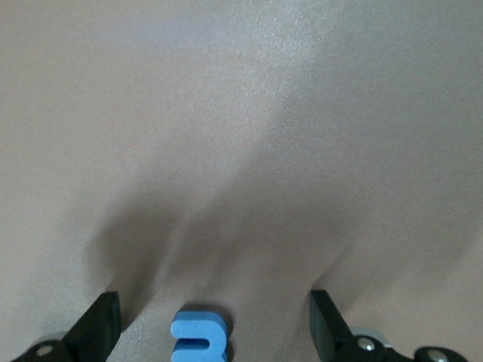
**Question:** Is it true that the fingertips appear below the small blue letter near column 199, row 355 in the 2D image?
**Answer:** No.

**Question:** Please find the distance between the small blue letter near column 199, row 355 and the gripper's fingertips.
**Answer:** Around 0.03 m, I'd say.

